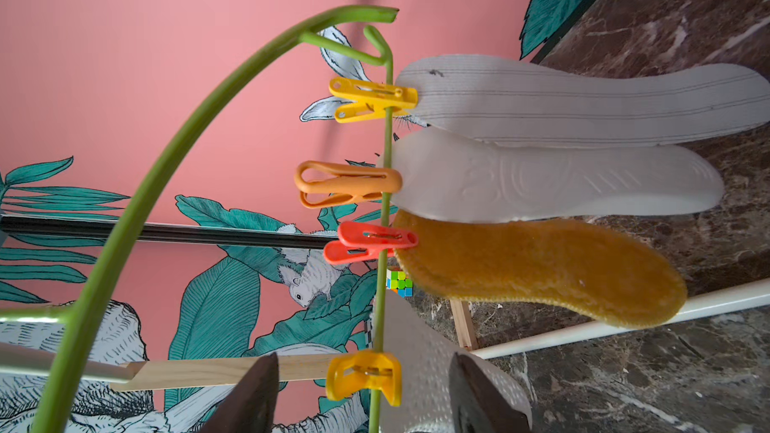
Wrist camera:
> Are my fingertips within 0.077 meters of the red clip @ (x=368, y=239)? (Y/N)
Y
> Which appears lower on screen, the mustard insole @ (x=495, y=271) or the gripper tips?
the gripper tips
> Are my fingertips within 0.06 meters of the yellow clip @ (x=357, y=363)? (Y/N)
Y
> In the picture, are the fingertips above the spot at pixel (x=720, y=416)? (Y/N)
Y
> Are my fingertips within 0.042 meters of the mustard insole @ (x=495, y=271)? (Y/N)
N
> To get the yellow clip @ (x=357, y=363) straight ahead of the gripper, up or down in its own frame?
down
